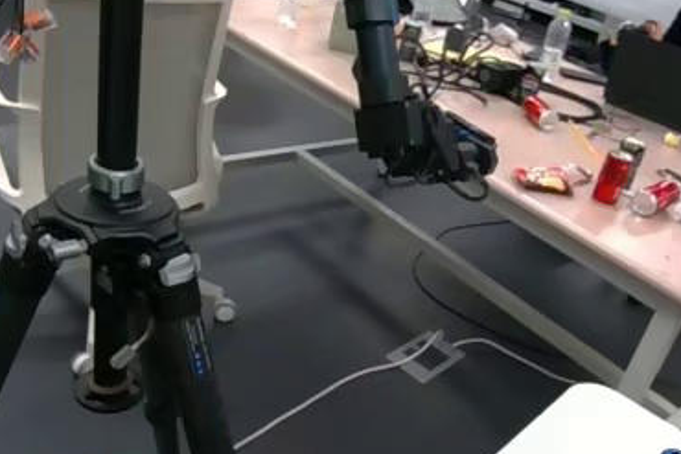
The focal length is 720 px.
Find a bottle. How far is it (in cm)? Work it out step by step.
Pixel: (556, 43)
Edge pixels: (545, 75), (567, 9)
Apparent size = sqrt((567 - 545)**2 + (75 - 9)**2) = 70 px
True size ~ 20.9 cm
Distance from the camera = focal length * true size / apparent size = 720 * 20.9 / 70 = 215.0 cm
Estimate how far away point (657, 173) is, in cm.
165.9
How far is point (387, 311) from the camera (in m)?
2.30
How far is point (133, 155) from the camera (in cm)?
59.6
